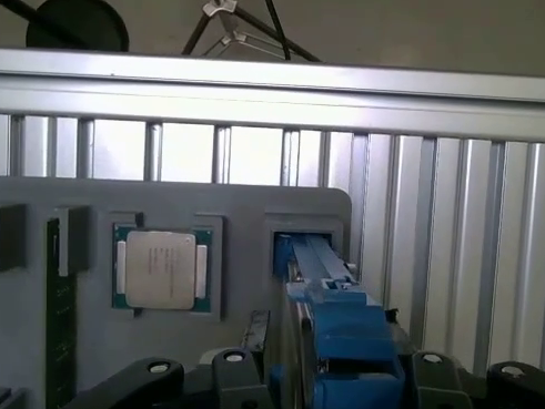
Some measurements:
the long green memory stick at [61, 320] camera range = 0.243 m
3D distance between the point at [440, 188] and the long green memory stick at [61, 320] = 0.227 m
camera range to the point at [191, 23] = 1.031 m
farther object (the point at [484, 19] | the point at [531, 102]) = the point at [484, 19]
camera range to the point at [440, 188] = 0.257 m
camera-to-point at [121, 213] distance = 0.246 m
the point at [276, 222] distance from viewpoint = 0.241 m
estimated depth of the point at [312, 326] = 0.132 m
